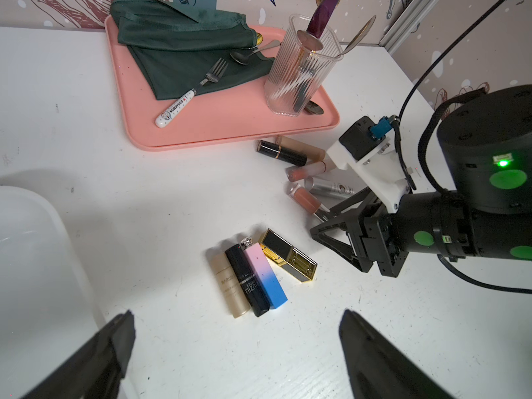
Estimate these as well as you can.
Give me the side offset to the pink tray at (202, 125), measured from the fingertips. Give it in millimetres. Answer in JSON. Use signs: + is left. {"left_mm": 53}
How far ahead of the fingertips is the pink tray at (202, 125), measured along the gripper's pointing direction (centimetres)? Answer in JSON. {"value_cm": 29.0}
